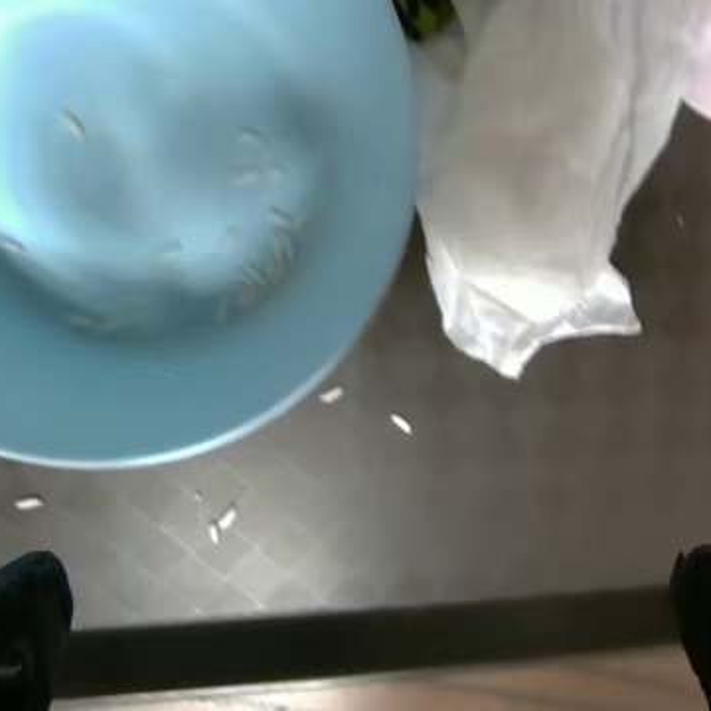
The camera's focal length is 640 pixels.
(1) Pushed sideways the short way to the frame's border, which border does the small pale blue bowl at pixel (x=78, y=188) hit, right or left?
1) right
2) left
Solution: 2
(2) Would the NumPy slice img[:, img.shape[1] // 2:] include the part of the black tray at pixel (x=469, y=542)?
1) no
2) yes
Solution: 2
